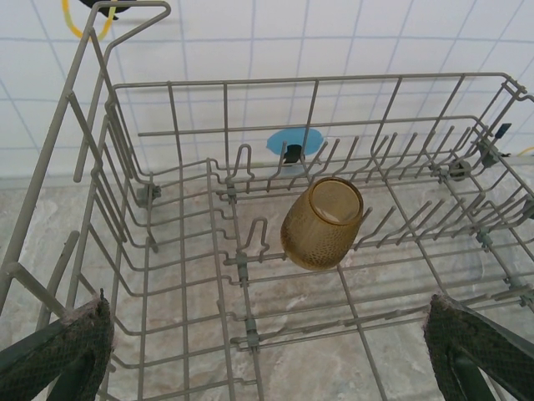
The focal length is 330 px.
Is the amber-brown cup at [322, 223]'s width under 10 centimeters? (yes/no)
yes
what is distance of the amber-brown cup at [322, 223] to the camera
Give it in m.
approximately 0.277 meters
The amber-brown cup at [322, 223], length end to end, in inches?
approximately 3.6 inches
